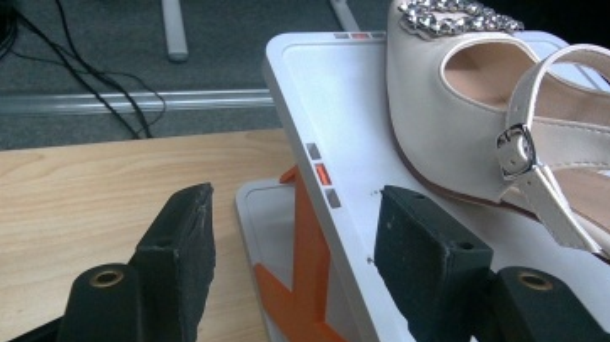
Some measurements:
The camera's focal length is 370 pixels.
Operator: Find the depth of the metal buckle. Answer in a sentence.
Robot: The distance from the camera to the metal buckle comes out to 12.0cm.
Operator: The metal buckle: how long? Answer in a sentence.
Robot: At full length, the metal buckle measures close to 1.6cm.
